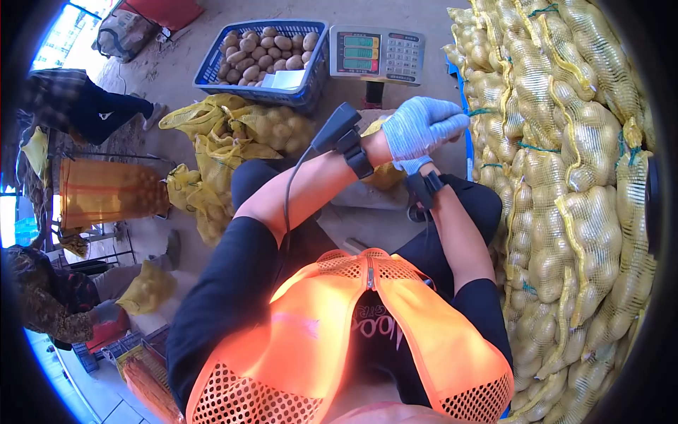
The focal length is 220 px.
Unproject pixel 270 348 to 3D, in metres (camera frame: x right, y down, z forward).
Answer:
(-0.055, 0.130, 0.160)

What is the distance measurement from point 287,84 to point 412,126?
0.654m

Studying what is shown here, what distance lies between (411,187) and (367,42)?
40.5 cm

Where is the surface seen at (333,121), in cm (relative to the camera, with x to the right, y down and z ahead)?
(0.2, -10.1, 25.0)

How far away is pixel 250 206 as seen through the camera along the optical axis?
30.1 centimetres

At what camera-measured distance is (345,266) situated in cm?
33.2

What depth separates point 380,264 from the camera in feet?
1.061

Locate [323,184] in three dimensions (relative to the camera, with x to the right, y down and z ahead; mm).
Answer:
(-11, -26, 286)

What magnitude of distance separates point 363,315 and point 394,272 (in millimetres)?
82

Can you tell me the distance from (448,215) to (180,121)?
0.923m

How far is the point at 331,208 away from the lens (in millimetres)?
870

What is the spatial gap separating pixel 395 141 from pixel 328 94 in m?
0.741

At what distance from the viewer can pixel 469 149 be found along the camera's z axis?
2.341 feet

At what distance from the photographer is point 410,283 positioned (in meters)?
0.283

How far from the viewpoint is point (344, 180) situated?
0.285 m

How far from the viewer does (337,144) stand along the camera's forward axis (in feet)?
0.842

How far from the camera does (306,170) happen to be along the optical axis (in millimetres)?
284
